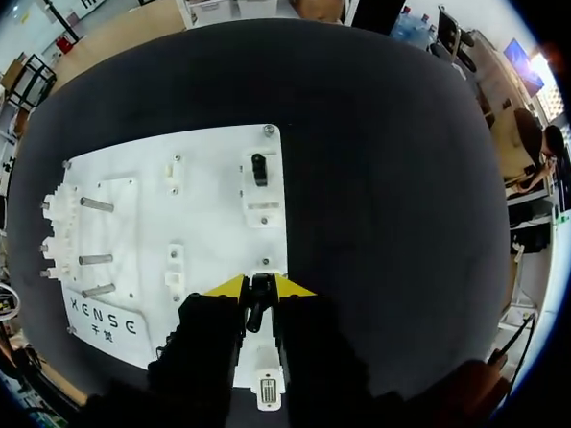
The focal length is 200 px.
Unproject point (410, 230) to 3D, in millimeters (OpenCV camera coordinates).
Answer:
(126, 18, 177)

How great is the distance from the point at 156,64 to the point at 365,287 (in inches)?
14.66

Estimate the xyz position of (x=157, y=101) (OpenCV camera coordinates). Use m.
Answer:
(-0.147, -0.132, 0.176)

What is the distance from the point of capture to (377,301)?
0.166 metres

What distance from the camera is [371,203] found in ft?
0.582

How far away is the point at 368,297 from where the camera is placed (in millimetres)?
166

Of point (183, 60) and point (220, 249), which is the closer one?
point (220, 249)

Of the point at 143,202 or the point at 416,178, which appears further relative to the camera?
the point at 416,178

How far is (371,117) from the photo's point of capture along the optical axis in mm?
191

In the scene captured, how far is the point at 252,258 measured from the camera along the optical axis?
0.158 m

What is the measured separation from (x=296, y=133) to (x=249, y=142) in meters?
0.045

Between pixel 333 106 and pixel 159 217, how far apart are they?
204 mm

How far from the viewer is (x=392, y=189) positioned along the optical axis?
181 millimetres

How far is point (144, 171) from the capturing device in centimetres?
16.0

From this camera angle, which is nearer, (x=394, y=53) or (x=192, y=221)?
(x=192, y=221)

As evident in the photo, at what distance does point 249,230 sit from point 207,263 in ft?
0.147

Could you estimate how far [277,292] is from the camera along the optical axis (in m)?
0.088
